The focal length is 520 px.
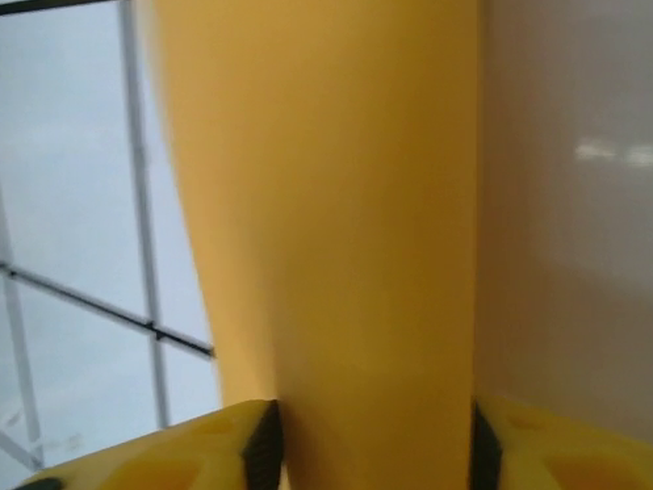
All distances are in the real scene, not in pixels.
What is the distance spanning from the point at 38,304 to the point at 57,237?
0.129 feet

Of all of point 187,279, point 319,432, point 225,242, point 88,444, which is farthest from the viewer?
point 88,444

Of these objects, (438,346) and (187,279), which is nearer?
(438,346)

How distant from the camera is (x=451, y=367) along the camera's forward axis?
0.305 ft

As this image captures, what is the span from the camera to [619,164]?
0.080 metres

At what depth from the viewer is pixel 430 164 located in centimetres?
8.9

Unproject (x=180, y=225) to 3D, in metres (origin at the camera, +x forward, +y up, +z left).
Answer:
(0.150, 0.006, 0.041)

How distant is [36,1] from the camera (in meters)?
0.168

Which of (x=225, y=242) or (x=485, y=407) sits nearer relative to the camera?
(x=485, y=407)

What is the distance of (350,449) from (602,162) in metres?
0.066

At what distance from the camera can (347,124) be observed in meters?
0.093

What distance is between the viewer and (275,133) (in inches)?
4.10

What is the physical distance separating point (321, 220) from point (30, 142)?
0.142 m

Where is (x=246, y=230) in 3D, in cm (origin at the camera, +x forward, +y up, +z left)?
(11.4, 0.3, 1.7)

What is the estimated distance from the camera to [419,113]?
8.8 cm

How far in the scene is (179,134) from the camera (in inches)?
5.15

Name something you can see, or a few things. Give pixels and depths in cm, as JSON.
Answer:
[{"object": "paper", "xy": [334, 175], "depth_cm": 9.6}]
